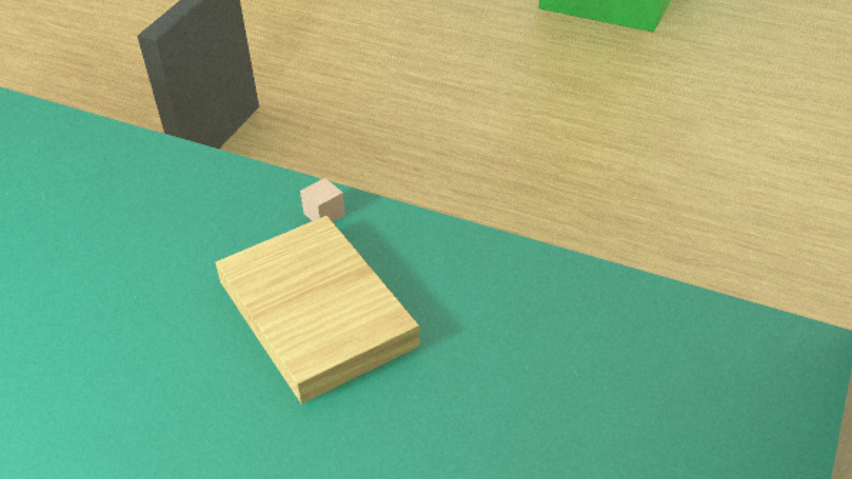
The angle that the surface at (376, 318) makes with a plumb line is 90°.
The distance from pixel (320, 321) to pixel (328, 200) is 19 cm.
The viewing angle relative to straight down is 47°.
